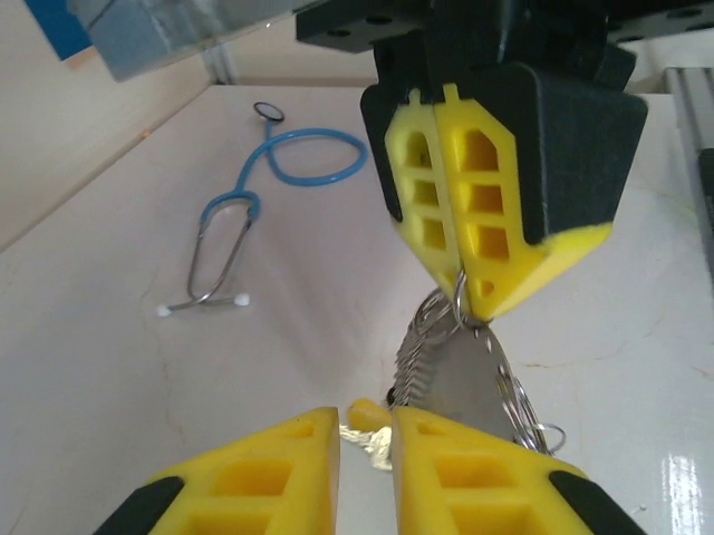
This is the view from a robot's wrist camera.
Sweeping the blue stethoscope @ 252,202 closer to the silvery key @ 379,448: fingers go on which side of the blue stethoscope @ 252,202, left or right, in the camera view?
left
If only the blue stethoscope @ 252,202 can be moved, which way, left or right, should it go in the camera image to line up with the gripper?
right
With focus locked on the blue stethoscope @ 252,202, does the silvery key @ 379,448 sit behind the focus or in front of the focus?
in front of the focus
